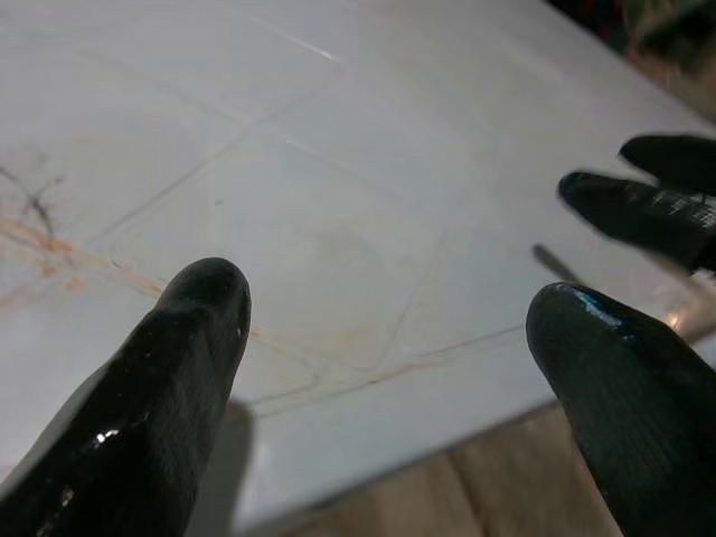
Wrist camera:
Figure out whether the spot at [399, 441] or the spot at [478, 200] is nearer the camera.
the spot at [399, 441]

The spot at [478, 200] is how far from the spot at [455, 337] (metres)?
0.096m

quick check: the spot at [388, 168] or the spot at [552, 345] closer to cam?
the spot at [552, 345]

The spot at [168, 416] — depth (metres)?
0.062m

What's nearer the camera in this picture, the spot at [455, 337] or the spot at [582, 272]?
the spot at [455, 337]

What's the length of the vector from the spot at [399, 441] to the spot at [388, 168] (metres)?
0.143m

